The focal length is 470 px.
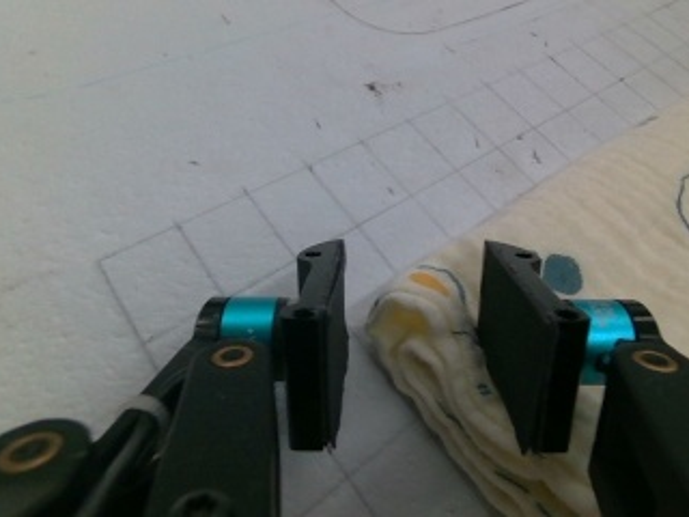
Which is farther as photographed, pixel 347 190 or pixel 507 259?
pixel 347 190

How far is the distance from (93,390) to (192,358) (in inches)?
1.72

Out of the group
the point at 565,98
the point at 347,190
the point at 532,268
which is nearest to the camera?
the point at 532,268

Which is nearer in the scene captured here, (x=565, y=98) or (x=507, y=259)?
(x=507, y=259)

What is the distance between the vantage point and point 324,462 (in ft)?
0.314

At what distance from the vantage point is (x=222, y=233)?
12.0 cm

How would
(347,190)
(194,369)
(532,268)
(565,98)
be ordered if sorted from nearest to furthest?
(194,369), (532,268), (347,190), (565,98)

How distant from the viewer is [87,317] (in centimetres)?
10.4

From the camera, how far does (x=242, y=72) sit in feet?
0.498

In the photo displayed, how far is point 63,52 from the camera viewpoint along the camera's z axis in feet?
0.474

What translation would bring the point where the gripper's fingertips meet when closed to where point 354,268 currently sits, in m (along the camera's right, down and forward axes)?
(-0.013, -0.005, 0.007)

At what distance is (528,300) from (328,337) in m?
0.032

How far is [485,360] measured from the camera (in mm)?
88

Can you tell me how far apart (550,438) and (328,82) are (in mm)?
126

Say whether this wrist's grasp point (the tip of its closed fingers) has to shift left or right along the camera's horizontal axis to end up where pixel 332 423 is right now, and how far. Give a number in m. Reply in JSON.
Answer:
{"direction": "left", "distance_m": 0.017}

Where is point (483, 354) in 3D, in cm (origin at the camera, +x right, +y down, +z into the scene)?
(2.7, 1.8, 8.8)

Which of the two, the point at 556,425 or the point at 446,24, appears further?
the point at 446,24

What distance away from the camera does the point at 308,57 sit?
0.161 m

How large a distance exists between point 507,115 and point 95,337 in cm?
14.2

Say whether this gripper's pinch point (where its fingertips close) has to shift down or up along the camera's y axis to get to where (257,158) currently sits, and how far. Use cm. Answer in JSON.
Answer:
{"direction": "up", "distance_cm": 3.6}

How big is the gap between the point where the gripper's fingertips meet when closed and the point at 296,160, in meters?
0.052

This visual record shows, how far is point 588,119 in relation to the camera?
167 millimetres

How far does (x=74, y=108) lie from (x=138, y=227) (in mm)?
45

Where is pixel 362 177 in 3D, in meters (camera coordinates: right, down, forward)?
(0.006, -0.024, 0.136)

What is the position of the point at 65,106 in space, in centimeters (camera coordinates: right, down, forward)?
(-7.8, -4.2, 13.4)

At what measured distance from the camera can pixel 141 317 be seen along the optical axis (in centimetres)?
10.6

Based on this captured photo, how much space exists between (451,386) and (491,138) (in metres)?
0.096
